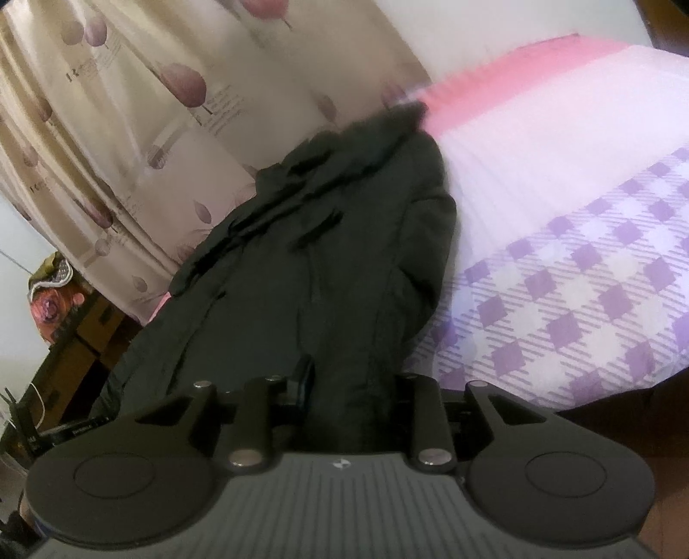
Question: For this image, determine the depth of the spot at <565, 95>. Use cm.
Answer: 22.4 cm

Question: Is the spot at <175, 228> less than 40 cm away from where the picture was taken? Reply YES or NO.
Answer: NO

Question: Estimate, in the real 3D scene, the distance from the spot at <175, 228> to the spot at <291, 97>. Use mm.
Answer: 556 mm

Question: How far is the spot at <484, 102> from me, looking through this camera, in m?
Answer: 0.335 m

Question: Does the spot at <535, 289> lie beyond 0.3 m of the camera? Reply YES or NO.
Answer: NO

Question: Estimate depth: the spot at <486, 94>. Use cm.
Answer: 35.4 cm

